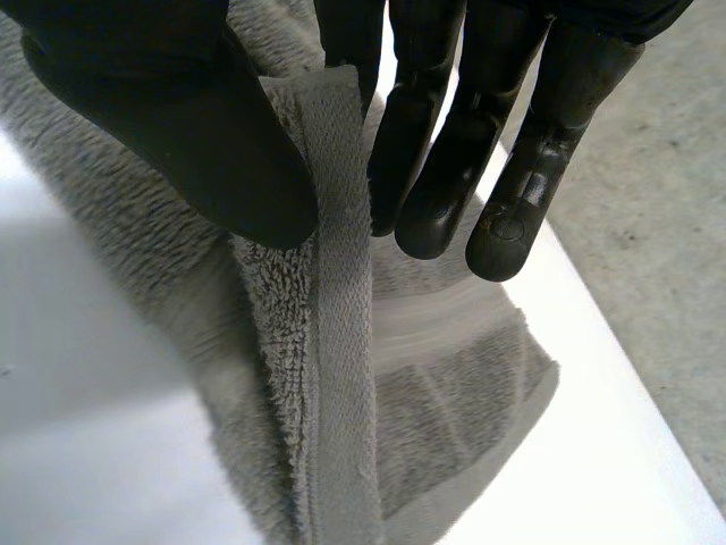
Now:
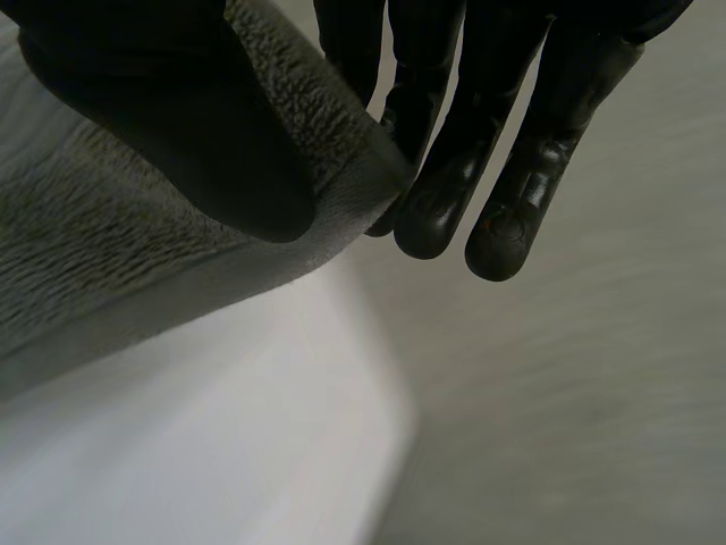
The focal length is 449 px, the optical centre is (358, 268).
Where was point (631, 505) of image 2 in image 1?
out of view
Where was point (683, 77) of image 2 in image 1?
out of view
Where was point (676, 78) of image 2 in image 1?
out of view
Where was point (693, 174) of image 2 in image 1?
out of view
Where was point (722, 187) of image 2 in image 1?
out of view
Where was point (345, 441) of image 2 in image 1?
out of view
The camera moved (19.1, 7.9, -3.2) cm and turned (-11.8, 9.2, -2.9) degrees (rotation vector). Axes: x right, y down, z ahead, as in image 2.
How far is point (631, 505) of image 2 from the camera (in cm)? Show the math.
Match in image 1: out of view, so can't triangulate
Depth by eye ~ 49.5 cm
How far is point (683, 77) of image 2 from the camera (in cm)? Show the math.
Match in image 1: out of view, so can't triangulate
Depth by eye ~ 43.2 cm
